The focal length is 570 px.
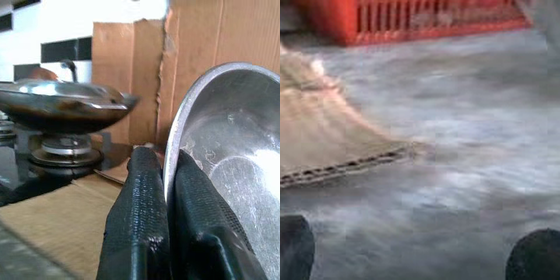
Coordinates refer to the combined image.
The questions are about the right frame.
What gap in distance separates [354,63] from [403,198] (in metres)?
0.244

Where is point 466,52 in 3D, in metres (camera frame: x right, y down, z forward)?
(0.036, -0.069, 0.468)

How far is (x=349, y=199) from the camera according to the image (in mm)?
208

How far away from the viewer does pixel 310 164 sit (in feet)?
0.721

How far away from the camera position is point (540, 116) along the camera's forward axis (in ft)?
0.989

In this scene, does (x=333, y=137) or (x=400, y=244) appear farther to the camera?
(x=333, y=137)

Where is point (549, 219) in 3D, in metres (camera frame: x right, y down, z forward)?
(0.046, 0.028, 0.206)

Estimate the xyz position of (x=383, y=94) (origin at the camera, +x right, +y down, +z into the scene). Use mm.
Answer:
(-23, -28, 352)

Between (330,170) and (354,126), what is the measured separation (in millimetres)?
65

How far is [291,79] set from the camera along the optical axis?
35.8 centimetres

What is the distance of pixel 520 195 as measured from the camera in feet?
0.698

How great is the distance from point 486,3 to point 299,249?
1.573 ft

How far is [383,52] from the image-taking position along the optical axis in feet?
1.563

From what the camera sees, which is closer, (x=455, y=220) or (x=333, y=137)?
(x=455, y=220)

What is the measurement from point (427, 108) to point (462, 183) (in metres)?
0.108

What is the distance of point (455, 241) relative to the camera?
0.193m

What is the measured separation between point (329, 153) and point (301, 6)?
0.399 metres

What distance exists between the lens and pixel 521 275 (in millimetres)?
102

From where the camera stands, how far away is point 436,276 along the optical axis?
0.195 metres
